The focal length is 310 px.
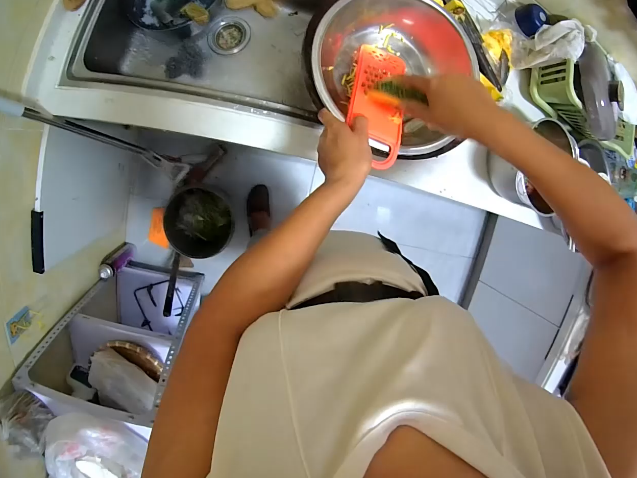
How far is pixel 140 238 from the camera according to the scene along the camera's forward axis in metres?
1.237

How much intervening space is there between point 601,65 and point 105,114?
1034 mm

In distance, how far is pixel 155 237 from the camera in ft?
3.991

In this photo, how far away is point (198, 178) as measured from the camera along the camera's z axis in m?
1.147

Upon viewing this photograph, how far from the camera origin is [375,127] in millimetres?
421

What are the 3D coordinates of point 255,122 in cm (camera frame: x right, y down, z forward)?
(-11.4, -20.4, 52.0)

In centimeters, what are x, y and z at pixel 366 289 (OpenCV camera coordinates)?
(5.4, 5.8, 34.8)

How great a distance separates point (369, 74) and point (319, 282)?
0.331m

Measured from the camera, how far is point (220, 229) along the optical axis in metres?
1.169

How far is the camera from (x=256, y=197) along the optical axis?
50.57 inches

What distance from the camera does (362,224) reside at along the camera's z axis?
1405 mm

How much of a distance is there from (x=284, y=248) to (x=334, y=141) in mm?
152

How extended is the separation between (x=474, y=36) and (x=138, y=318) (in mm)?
1502

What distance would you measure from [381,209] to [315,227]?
1074 millimetres

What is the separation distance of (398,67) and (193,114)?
0.366m

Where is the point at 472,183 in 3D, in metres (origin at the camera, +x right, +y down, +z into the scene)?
(0.341, -0.123, 0.631)

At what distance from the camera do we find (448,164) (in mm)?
606

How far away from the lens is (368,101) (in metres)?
0.423
